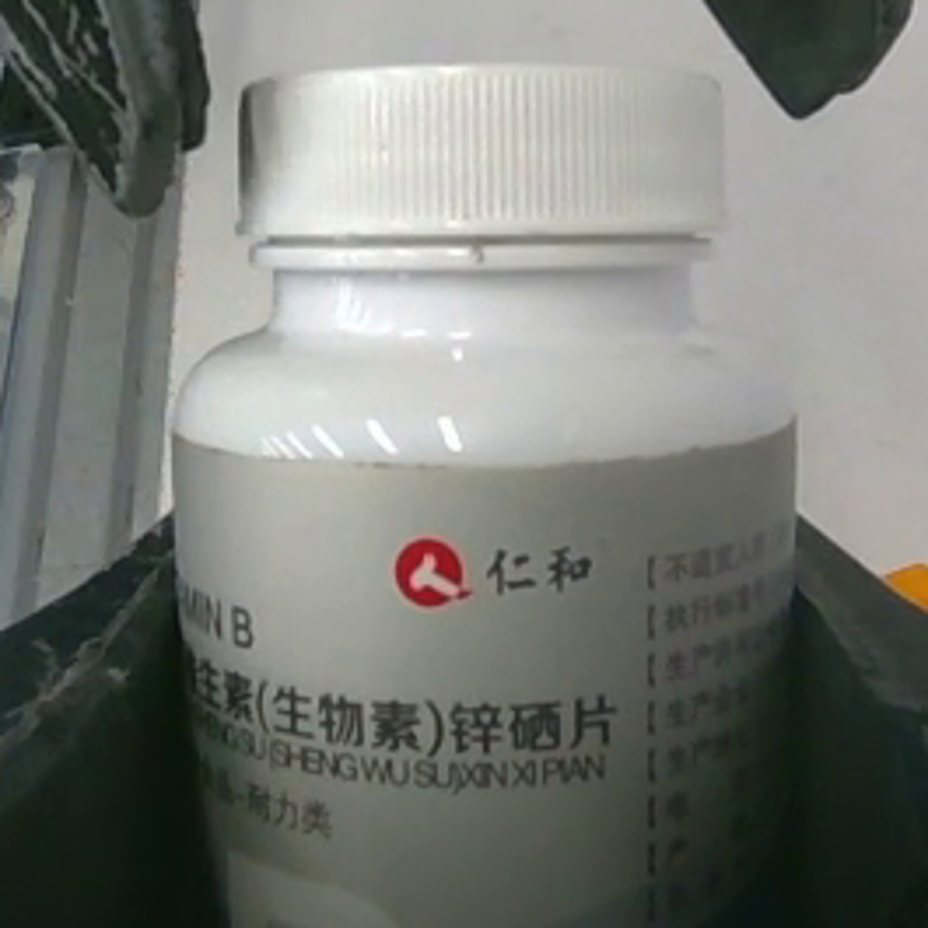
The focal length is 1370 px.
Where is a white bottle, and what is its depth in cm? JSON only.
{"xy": [485, 558], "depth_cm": 8.9}
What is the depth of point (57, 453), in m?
0.460
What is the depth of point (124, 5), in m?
0.094
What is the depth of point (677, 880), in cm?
9.5
